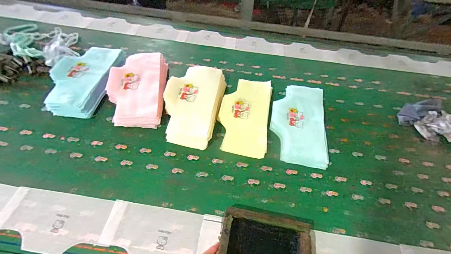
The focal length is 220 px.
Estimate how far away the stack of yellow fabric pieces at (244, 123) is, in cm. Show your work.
Edges: (246, 79), (240, 155)
Real size ≈ 26.8 cm
Apparent size = √((246 − 240)² + (155 − 79)²) = 76 px
Distance = focal length × real size ÷ apparent size = 220 × 26.8 ÷ 76 = 77.6 cm
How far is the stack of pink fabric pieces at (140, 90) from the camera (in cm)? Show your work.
Edges: (136, 53), (136, 127)
Real size ≈ 26.4 cm
Apparent size = 127 − 53 = 74 px
Distance = focal length × real size ÷ apparent size = 220 × 26.4 ÷ 74 = 78.5 cm
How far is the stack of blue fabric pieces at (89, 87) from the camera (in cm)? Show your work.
Edges: (97, 47), (58, 116)
Real size ≈ 29.3 cm
Apparent size = √((97 − 58)² + (116 − 47)²) = 79 px
Distance = focal length × real size ÷ apparent size = 220 × 29.3 ÷ 79 = 81.6 cm
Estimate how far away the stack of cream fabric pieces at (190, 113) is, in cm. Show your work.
Edges: (197, 65), (198, 149)
Real size ≈ 29.4 cm
Apparent size = √((198 − 197)² + (149 − 65)²) = 84 px
Distance = focal length × real size ÷ apparent size = 220 × 29.4 ÷ 84 = 77.0 cm
